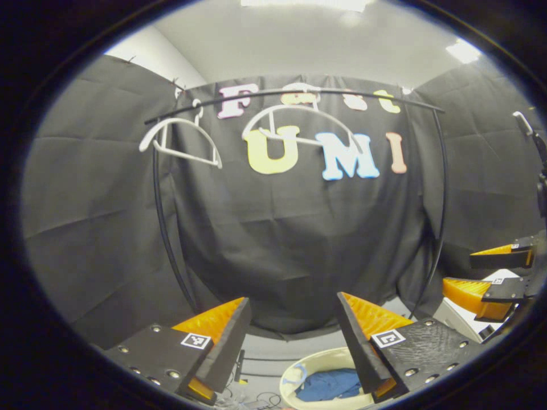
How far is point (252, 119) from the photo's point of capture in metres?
0.94

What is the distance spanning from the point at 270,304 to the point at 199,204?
2.645ft

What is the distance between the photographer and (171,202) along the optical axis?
37.38 inches

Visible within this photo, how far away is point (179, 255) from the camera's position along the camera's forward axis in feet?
3.10

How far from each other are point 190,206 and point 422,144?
1542 millimetres

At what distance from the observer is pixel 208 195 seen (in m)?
0.96

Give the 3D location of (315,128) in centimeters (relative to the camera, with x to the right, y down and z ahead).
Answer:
(24.6, -51.7, 98.0)

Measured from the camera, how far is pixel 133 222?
712 mm

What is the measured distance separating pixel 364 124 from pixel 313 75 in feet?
1.82

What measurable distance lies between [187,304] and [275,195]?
3.110ft

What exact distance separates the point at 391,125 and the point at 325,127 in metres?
0.47

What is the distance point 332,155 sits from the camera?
37.05 inches

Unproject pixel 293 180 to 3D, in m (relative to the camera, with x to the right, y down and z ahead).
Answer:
(0.106, -0.149, 0.948)

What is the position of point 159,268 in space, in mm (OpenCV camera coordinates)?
(-633, 387, 800)

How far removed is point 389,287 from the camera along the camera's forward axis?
3.163 ft

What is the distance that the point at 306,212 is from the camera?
0.94m

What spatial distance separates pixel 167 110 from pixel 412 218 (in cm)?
183.6

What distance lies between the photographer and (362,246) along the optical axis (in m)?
0.91
